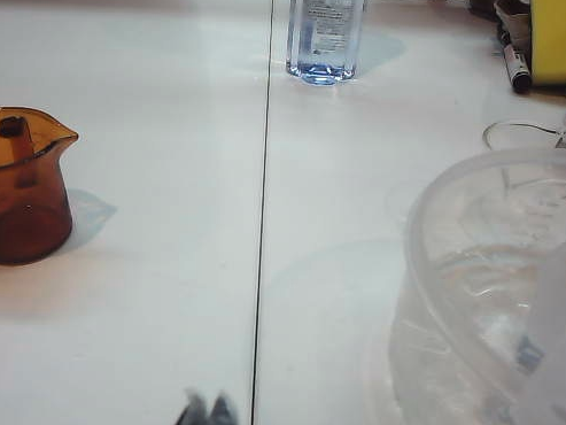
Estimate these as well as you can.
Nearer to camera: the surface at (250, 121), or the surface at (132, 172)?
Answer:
The surface at (132, 172)
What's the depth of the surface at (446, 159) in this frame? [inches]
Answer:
14.6 inches
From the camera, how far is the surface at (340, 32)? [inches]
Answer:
16.6 inches
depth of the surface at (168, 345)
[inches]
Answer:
9.2 inches
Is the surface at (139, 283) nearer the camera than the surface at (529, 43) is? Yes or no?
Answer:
Yes
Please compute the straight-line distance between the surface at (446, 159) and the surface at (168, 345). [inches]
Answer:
9.3 inches
